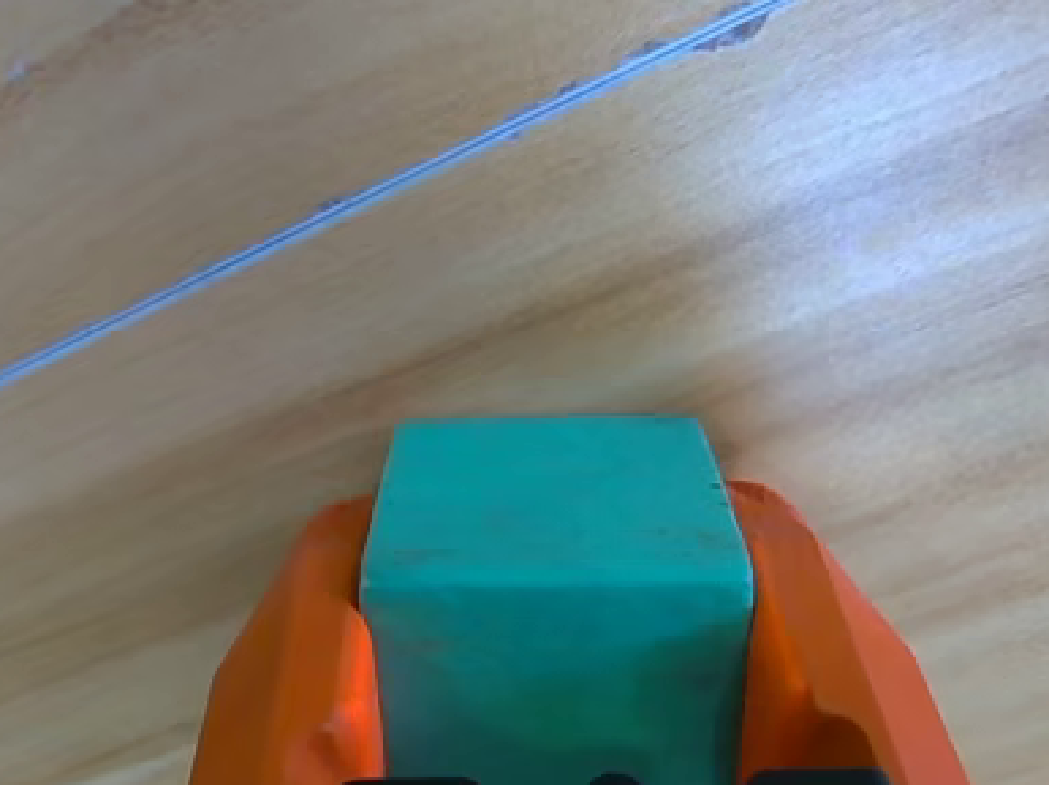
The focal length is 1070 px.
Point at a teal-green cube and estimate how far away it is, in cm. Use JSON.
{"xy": [555, 571], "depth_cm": 10.8}
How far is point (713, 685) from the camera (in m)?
0.113
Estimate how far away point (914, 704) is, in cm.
9.9
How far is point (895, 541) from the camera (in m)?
0.147
